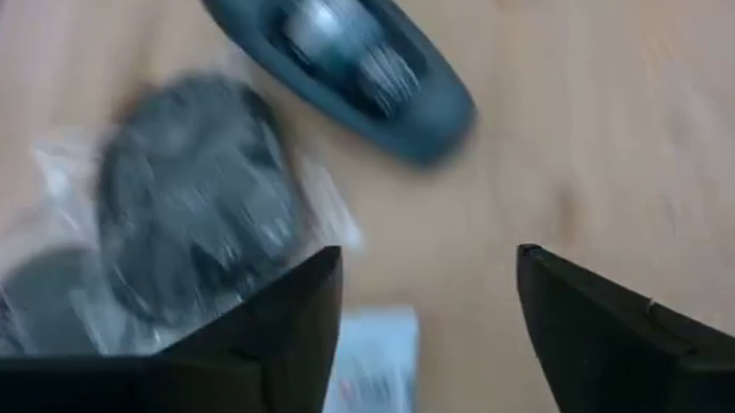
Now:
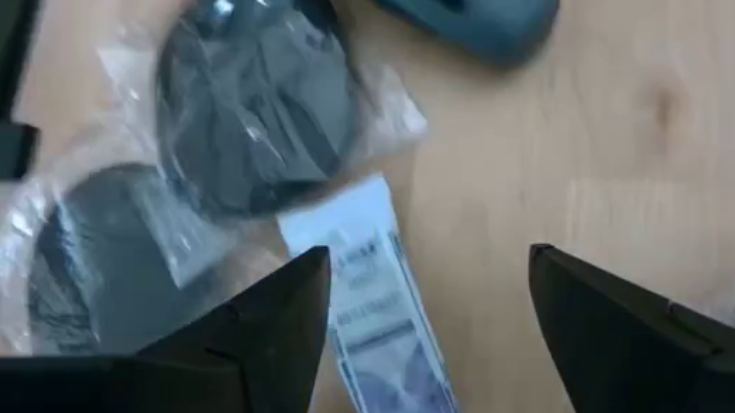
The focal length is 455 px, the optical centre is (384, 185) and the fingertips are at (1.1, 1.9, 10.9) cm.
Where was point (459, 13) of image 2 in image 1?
[387, 119]
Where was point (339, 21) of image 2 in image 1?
[277, 129]
